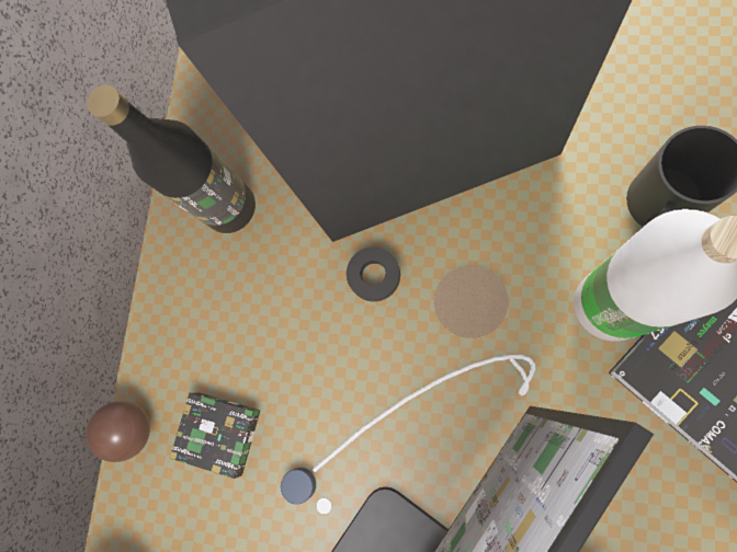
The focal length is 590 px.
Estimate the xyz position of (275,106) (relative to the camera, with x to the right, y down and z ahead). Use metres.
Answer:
(-0.067, -0.123, 0.425)

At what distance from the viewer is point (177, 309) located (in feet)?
2.56

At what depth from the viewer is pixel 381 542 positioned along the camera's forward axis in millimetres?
681

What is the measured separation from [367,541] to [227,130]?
567 mm

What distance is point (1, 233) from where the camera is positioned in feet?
2.59

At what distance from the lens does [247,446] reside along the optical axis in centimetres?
71.9

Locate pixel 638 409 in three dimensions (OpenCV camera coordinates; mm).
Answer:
(309, 152, 682)

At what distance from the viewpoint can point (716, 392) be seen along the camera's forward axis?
2.127 feet

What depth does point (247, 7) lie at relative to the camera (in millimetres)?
330

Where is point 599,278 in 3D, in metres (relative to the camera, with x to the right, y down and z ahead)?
(0.230, 0.003, 0.594)

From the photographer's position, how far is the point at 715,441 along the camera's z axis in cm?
63.9

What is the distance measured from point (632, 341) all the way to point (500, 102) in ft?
1.10

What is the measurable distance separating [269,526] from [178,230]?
404 millimetres

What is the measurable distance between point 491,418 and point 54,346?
0.68 m

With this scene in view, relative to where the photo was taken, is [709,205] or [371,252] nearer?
[709,205]

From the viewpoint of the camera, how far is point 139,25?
1.07 metres

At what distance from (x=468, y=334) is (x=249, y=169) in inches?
14.59

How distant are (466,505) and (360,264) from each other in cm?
31.5

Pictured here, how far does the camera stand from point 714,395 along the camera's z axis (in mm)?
648
